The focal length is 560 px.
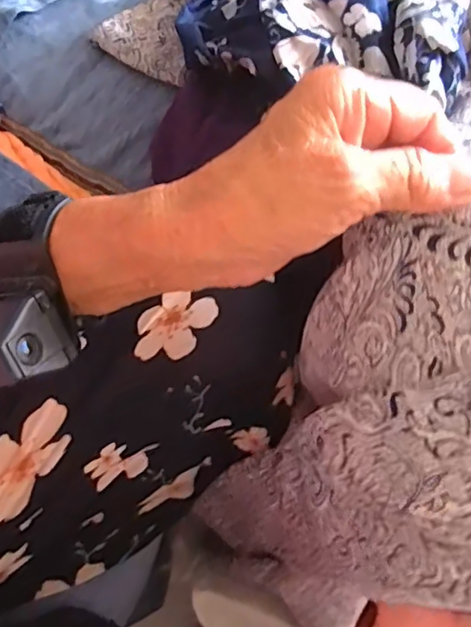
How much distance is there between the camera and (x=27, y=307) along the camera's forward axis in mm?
216

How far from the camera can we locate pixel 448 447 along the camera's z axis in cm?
21.1

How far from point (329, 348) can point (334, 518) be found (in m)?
0.072

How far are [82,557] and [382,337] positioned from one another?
308mm

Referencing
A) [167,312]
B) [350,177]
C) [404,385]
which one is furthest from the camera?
[167,312]

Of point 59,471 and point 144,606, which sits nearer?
point 59,471

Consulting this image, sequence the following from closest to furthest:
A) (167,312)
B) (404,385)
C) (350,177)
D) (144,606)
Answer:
(350,177) < (404,385) < (167,312) < (144,606)

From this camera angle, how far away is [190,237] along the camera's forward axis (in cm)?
20.4

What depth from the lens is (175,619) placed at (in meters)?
0.704

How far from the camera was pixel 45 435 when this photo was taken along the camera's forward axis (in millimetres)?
329

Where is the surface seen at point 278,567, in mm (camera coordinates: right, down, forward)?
(28, 164, 416)

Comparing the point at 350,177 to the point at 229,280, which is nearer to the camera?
the point at 350,177

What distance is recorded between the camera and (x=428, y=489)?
0.215 m

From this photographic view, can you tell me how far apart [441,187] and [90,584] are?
0.376 m

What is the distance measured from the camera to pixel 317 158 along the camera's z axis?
188mm

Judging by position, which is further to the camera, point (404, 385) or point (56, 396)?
point (56, 396)

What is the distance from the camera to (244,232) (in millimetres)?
196

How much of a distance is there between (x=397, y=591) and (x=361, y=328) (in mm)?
95

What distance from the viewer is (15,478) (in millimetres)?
335

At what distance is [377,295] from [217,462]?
24.6 cm

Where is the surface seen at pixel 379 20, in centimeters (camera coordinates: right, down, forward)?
(9.1, -18.3, 32.5)

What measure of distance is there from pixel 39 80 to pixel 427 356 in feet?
1.320

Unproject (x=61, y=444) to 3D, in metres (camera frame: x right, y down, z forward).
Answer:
(-0.097, 0.070, 0.332)
